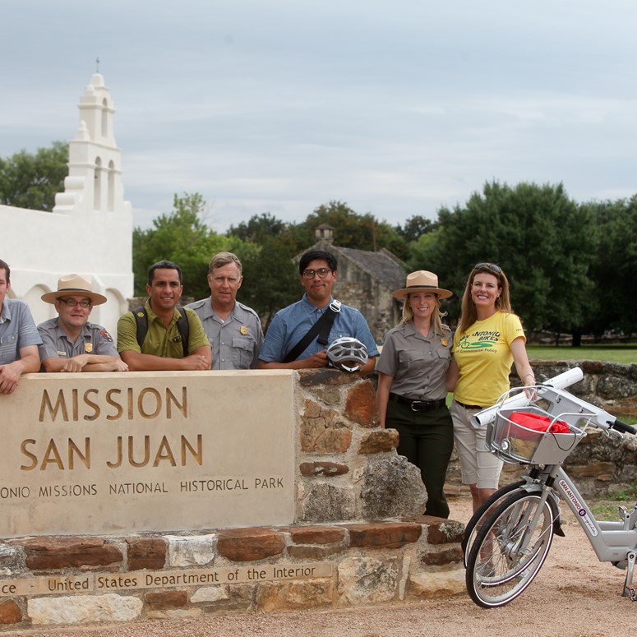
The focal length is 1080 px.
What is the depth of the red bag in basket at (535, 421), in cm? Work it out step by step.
Endpoints: (508, 417), (570, 428)
True size ≈ 31.7 cm
Size in the image = sqrt((570 - 508)^2 + (428 - 417)^2) = 63 px
Depth = focal length * true size / size in the image = 1080 * 31.7 / 63 = 543.4 cm
